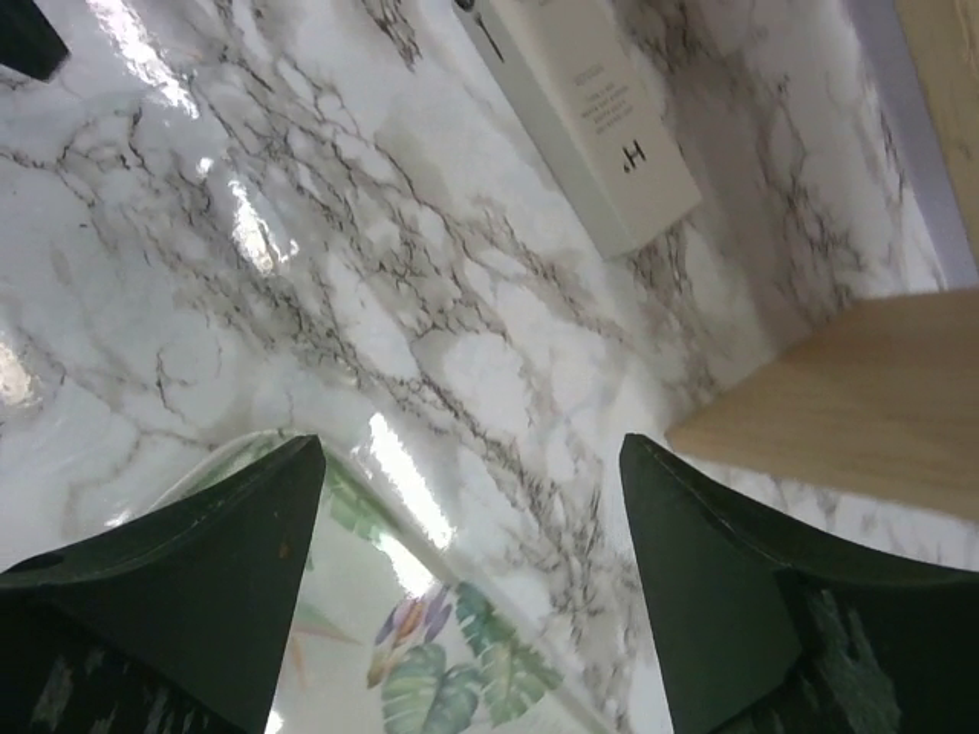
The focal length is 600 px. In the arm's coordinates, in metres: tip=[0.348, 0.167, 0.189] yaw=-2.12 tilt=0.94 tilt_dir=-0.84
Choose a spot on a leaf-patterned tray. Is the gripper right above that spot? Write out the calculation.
Leaf-patterned tray: pixel (400, 649)
Where the gripper would land: (356, 412)
Gap right in the image ≈ 0.021 m
Gap up in the image ≈ -0.126 m
Image right, in the arm's axes = (cos(yaw), sin(yaw)) = (cos(-2.12), sin(-2.12)) = (-0.522, -0.853)
Image up, in the arm's axes = (-sin(yaw), cos(yaw)) = (0.853, -0.522)
Move = gap right · image right + gap up · image up = 0.021 · (-0.522, -0.853) + (-0.126) · (0.853, -0.522) = (-0.118, 0.048) m
Target = tip + move = (0.348, 0.167) + (-0.118, 0.048) = (0.230, 0.215) m
Length of the move = √((-0.118)² + 0.048²) = 0.127 m
Lined up (within 0.02 m)? 0.127 ≥ 0.02, so no
